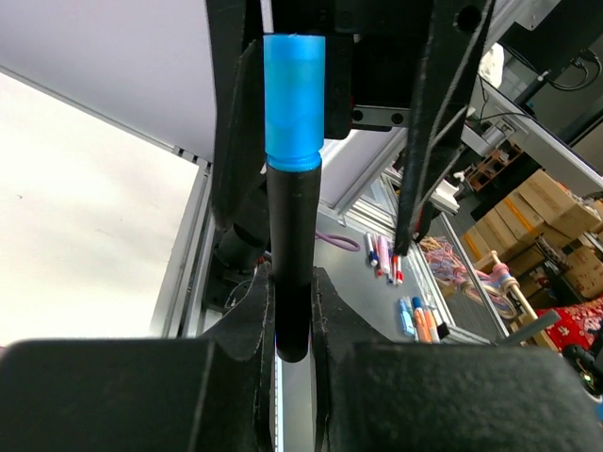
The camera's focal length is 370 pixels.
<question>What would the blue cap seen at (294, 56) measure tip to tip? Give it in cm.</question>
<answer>About 3.5 centimeters, I think.</answer>
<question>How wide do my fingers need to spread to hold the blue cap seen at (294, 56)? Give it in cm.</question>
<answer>Probably around 1.6 centimeters.</answer>
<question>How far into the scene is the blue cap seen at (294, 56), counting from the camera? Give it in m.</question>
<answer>Around 0.091 meters.</answer>
